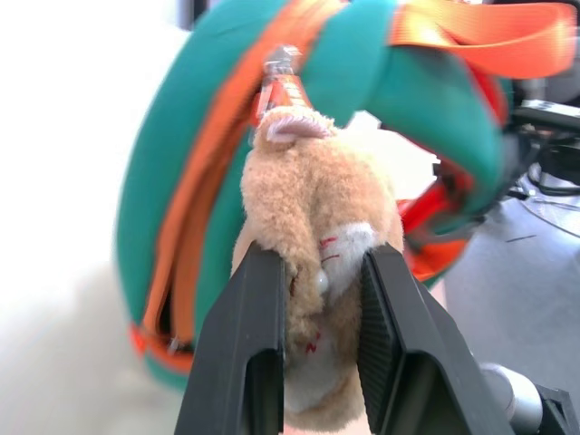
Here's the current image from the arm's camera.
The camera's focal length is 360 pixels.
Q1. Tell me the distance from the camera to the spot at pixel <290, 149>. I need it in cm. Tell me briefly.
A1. 8.3 centimetres, roughly.

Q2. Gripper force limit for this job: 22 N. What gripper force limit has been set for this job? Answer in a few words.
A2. 22 N

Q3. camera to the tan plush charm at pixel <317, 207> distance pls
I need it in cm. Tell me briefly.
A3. That's 8.0 centimetres.

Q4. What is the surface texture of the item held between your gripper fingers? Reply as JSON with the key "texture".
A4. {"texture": "fuzzy"}

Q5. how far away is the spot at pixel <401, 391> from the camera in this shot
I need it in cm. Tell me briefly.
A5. I'd say 6.4 centimetres.

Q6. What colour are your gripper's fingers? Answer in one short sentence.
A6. The gripper's fingers are dark grey.

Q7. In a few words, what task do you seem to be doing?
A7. Handling a plush toy by a bag

